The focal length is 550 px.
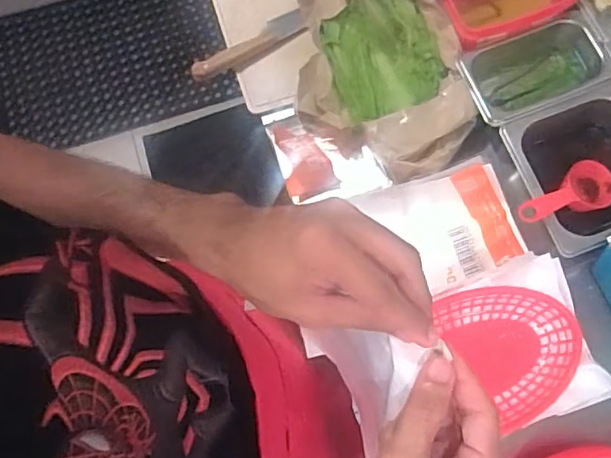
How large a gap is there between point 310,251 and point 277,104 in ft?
1.551

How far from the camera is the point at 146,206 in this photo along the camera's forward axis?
14.55 inches

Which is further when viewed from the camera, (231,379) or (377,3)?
(377,3)

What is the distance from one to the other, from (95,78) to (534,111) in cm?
155.5

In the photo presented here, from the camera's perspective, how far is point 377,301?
1.007ft

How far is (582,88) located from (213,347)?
20.31 inches

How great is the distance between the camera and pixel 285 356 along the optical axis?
22.17 inches

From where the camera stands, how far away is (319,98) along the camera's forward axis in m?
0.715

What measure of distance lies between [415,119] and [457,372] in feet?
1.301

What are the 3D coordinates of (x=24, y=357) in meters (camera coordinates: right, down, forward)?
(-0.134, 0.062, 0.293)

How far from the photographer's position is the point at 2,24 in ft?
6.286

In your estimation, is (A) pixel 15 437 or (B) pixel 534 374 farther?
(B) pixel 534 374

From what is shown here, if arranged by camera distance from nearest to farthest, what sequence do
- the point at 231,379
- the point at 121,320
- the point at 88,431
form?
the point at 88,431 < the point at 121,320 < the point at 231,379

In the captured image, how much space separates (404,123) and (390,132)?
0.065 ft

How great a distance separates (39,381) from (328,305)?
0.493 feet

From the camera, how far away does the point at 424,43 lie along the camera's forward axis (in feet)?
2.231

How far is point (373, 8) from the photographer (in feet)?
2.284

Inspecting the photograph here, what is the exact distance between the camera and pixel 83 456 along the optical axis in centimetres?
30.3

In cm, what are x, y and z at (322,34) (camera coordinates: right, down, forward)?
(2.5, -24.7, 70.4)

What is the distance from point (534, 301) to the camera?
537mm

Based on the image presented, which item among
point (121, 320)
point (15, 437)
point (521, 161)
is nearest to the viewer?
point (15, 437)

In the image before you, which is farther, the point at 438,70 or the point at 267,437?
the point at 438,70

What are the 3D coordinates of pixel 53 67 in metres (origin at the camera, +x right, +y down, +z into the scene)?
(-0.769, -0.505, 1.868)
